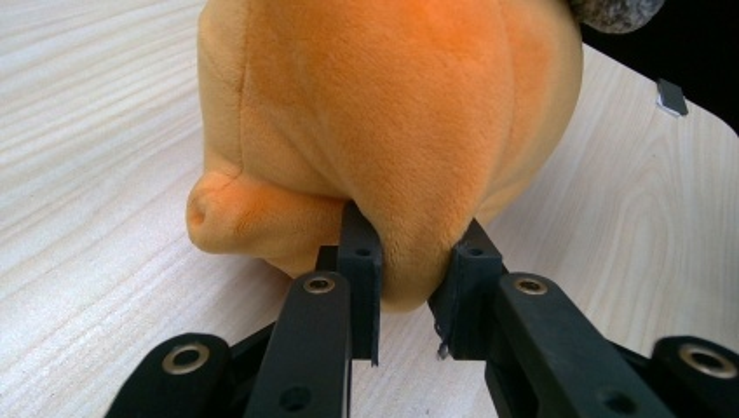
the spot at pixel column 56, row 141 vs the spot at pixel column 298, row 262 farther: spot at pixel column 56, row 141
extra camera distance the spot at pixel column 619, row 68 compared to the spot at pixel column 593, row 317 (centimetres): 16.4
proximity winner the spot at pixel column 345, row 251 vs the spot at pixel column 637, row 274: spot at pixel column 345, row 251
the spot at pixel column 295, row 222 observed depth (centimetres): 9.7
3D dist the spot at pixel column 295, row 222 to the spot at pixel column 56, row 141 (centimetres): 13.1
